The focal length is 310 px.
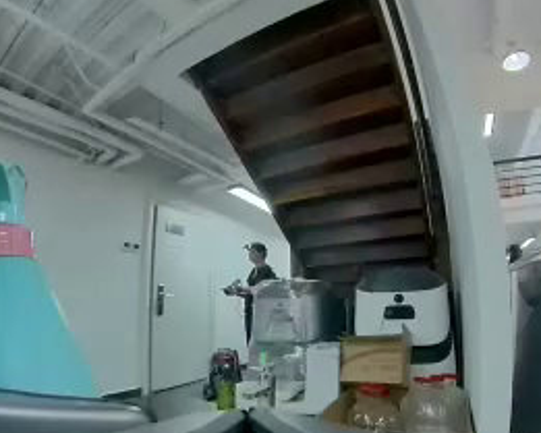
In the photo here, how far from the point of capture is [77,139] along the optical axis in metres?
2.324

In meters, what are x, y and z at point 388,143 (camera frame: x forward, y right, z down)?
(2.029, 0.784, -0.493)

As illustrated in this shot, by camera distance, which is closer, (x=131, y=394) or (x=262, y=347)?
(x=262, y=347)

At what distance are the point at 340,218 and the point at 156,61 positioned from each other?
1.773m

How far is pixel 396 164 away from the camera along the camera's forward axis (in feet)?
7.214

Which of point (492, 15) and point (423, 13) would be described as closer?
point (423, 13)

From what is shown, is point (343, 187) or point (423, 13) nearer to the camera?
point (423, 13)

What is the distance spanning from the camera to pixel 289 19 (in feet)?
5.881

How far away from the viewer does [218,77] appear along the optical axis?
2011 millimetres

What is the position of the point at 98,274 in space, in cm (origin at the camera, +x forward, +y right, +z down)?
(251.1, -152.8, 48.9)

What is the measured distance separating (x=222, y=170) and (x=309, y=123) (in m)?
1.461

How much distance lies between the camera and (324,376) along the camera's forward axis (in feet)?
4.557

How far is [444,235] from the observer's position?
2474 mm

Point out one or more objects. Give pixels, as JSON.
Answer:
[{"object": "bottle", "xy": [9, 326]}]

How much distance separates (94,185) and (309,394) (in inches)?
99.04

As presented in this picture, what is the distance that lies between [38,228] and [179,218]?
5.046 ft

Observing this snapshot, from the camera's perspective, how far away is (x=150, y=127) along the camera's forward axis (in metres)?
2.371

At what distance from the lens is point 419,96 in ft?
7.216
